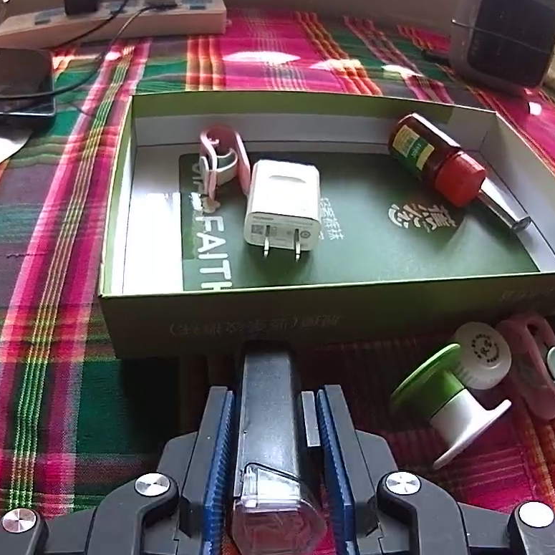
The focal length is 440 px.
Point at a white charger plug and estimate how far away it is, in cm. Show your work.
Location: (281, 203)
Edges: (246, 205), (319, 213)
Size in pixels = sqrt((319 - 246)^2 + (213 - 205)^2) = 73 px
Physical size: about 3.1 cm
Depth = focal length * physical size / size in pixels = 440 * 3.1 / 73 = 18.7 cm
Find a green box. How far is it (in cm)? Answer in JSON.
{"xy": [344, 300], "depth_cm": 14.6}
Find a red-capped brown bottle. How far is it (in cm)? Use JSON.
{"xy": [437, 156], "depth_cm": 22.5}
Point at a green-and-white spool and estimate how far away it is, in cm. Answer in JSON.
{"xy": [444, 404], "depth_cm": 13.3}
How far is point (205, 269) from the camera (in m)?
0.186
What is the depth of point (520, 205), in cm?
25.0
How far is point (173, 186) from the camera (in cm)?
22.1
